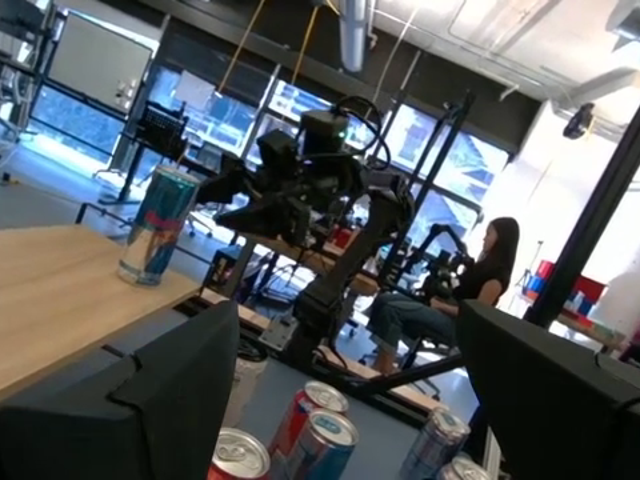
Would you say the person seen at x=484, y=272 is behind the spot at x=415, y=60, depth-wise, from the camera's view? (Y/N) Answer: N
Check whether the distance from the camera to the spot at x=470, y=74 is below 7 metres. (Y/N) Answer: Y
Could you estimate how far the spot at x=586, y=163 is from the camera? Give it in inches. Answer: ~181.3 inches
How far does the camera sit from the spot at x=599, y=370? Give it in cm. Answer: ~6.9 centimetres
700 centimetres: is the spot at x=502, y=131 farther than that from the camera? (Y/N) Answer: N
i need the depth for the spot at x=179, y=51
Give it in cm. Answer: ~464.3 centimetres
